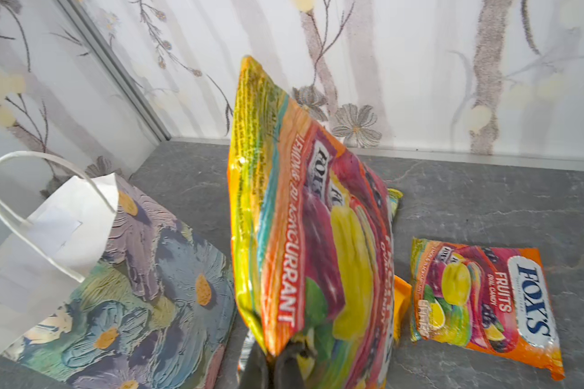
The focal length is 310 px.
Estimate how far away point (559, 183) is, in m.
0.44
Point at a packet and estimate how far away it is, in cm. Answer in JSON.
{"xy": [482, 300], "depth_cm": 35.0}
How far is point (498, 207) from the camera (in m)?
0.45
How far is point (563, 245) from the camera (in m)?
0.39
